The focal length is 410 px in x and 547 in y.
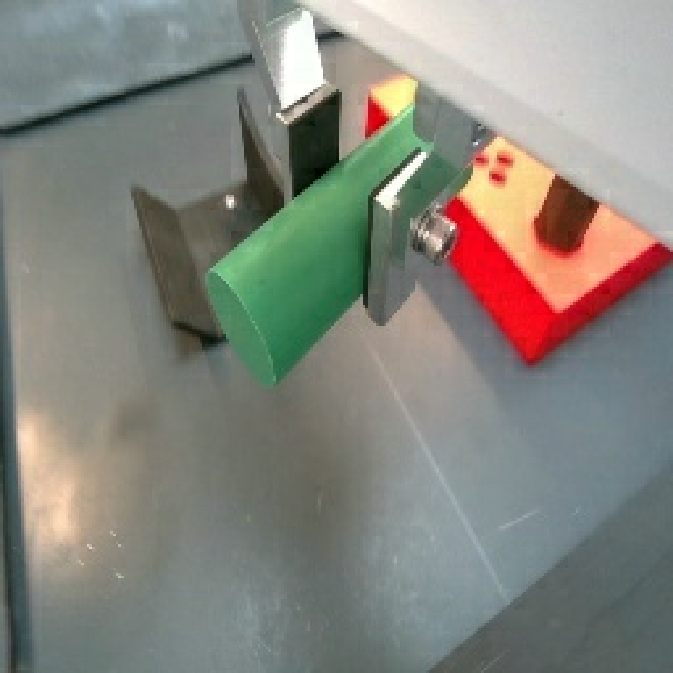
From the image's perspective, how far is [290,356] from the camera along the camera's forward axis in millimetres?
129

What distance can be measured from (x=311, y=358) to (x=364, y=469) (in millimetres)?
74

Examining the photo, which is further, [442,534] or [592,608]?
[442,534]

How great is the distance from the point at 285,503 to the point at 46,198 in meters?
0.322

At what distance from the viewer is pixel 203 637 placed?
0.223m

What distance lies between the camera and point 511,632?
0.693 ft

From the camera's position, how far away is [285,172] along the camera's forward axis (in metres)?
0.147

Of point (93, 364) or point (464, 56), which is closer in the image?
point (464, 56)

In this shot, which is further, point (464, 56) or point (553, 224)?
point (553, 224)

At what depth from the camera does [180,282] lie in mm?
306

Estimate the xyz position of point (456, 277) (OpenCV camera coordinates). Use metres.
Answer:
(0.107, -0.037, 0.345)

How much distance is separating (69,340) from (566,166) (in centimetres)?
34.2

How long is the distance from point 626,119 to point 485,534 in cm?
23.3

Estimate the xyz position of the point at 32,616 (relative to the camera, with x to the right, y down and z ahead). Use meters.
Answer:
(-0.165, 0.117, 0.227)

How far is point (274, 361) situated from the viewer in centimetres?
12.4

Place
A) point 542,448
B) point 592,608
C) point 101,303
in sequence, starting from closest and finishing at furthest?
point 592,608
point 542,448
point 101,303

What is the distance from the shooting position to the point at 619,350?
0.313 m

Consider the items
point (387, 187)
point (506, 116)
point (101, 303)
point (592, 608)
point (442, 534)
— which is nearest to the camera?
point (506, 116)

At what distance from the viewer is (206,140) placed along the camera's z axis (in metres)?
0.425

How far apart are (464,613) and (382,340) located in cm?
14.7

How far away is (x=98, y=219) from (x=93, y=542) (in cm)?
22.5

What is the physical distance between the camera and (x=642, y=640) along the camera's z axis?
0.604ft

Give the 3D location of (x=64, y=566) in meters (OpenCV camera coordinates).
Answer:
(-0.155, 0.102, 0.238)
